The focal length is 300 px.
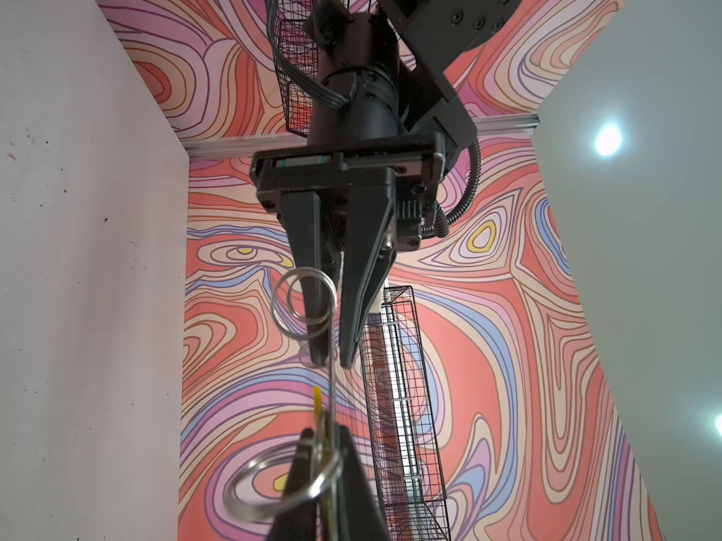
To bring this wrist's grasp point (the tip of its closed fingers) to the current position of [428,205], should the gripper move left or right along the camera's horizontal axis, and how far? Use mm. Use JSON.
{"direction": "right", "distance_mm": 52}

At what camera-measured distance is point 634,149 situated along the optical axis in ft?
2.265

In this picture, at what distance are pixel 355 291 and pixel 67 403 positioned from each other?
0.377 meters

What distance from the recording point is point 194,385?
0.617 metres

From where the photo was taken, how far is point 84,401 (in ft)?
1.041

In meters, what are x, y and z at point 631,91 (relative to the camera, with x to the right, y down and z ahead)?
(0.528, -0.333, 0.687)

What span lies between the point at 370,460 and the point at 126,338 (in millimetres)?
515

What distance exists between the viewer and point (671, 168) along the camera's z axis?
0.637 metres

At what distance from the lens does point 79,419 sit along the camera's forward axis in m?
0.307

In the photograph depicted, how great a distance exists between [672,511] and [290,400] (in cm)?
77.5

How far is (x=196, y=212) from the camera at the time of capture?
2.383 feet

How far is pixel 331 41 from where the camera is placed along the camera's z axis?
0.615 ft

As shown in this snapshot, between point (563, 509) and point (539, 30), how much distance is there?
92.9 centimetres

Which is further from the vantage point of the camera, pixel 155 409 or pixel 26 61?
pixel 155 409

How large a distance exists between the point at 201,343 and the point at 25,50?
528mm

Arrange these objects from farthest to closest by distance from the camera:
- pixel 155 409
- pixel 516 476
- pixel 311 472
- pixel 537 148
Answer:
pixel 537 148
pixel 516 476
pixel 155 409
pixel 311 472

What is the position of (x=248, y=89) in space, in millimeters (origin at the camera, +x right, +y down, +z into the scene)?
(-254, -379, 646)

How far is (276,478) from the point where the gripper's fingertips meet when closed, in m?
0.639

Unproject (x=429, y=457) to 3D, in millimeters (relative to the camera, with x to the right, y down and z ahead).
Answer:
(138, 371, 668)

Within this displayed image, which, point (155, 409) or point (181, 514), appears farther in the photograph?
point (181, 514)

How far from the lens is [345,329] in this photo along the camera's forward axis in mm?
141

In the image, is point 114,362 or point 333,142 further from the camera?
point 114,362

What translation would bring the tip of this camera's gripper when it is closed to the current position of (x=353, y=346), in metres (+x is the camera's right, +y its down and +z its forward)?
(0.010, -0.017, 0.050)

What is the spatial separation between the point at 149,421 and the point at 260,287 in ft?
1.097

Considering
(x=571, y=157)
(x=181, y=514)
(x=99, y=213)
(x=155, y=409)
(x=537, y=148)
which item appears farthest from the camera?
(x=537, y=148)

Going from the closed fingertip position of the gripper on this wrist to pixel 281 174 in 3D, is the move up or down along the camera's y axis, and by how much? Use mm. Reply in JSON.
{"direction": "up", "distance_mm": 96}

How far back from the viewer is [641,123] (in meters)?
0.675
